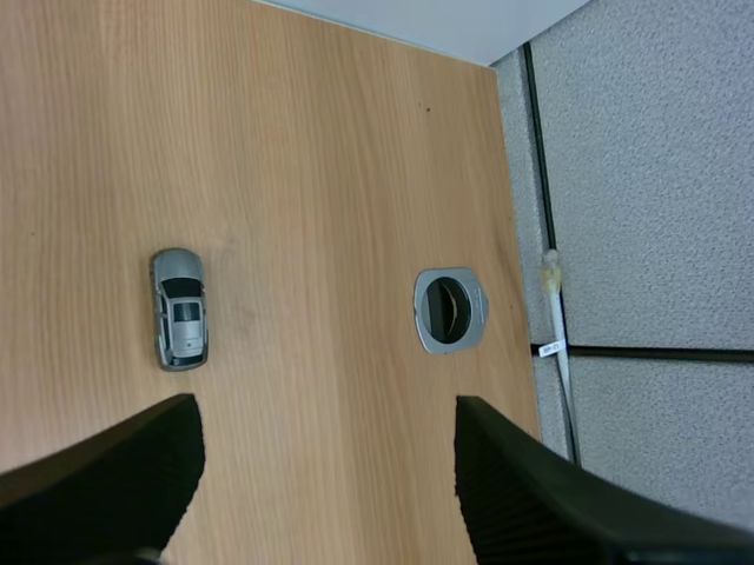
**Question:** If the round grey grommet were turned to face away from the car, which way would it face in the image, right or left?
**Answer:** right

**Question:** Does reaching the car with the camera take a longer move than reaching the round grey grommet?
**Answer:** no

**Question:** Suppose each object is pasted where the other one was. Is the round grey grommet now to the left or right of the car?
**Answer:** left

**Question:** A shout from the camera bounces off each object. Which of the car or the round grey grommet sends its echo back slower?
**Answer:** the round grey grommet

